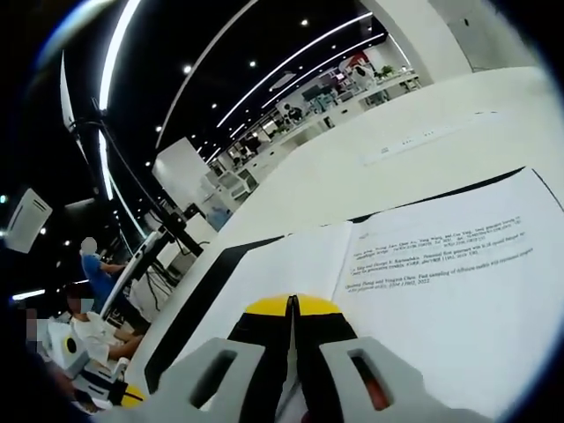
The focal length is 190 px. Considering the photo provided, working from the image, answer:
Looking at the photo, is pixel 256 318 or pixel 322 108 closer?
pixel 256 318

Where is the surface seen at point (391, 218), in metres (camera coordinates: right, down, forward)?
(0.093, 0.002, 0.151)

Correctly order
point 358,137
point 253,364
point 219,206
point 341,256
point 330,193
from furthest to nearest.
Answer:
point 219,206
point 358,137
point 330,193
point 341,256
point 253,364

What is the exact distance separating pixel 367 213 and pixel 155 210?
52.0 centimetres

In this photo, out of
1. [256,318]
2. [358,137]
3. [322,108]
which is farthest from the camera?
[322,108]

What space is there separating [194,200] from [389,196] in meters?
4.453

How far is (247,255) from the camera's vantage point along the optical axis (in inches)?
11.63

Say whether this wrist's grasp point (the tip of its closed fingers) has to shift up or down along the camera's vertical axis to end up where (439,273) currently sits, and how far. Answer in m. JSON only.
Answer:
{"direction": "up", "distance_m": 0.026}

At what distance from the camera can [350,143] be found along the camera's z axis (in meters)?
0.461

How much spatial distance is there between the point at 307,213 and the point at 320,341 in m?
0.233

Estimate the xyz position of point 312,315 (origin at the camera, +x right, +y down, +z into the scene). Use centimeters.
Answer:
(1.2, 5.1, 8.5)

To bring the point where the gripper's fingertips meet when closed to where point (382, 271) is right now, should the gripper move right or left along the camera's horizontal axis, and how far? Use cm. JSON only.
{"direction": "right", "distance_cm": 6.3}

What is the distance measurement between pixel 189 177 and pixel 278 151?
2709mm

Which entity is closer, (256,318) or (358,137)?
(256,318)

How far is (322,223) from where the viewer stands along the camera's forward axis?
238 mm

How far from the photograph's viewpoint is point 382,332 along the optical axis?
0.273ft

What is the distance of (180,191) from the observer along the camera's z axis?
155.53 inches

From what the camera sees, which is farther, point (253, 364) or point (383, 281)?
point (383, 281)

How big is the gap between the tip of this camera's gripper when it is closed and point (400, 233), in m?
0.099

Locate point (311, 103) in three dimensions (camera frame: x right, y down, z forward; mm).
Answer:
(645, -3268, 4682)

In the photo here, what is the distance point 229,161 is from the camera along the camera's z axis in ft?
16.497

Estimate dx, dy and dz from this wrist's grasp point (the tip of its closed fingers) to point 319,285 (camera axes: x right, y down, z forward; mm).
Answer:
(22, -3, 25)

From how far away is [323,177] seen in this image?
371 millimetres

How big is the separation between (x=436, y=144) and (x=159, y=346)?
569 millimetres

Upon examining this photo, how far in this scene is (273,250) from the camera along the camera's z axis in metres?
0.251

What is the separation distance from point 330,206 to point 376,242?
0.408ft

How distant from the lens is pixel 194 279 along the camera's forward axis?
37.1 centimetres
